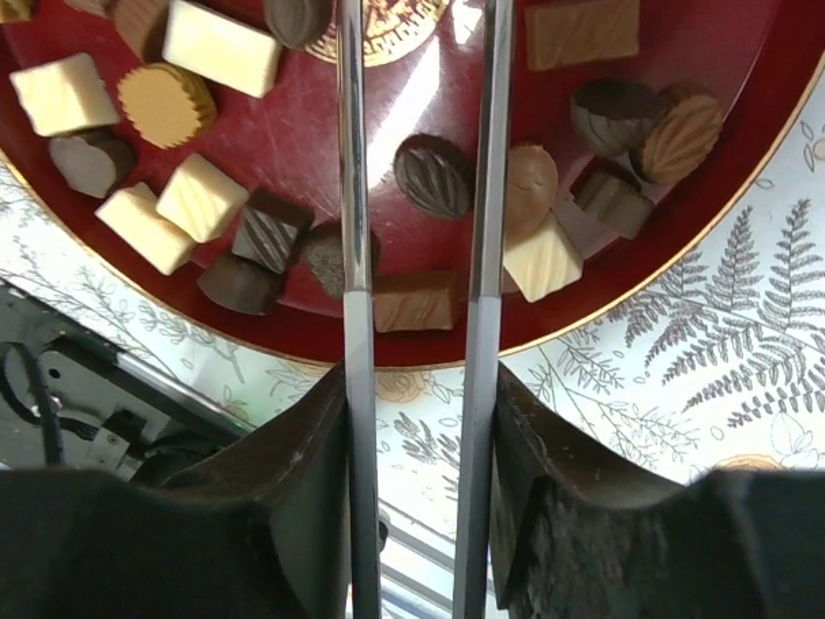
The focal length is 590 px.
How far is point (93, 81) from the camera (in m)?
0.223
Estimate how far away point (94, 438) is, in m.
0.309
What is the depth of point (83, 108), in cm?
21.9
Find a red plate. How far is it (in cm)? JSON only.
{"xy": [739, 22], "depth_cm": 19.2}
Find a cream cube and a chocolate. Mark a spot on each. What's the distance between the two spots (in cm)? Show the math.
Cream cube: pixel (64, 97), depth ≈ 21.7 cm
Chocolate: pixel (434, 169), depth ≈ 21.1 cm
Gap across the image ≈ 14.0 cm
Depth gap = 21.7 - 21.1 = 0.6 cm
Total distance = √(gap across the image² + depth gap²) = √(14.0² + 0.6²) = 14.0 cm
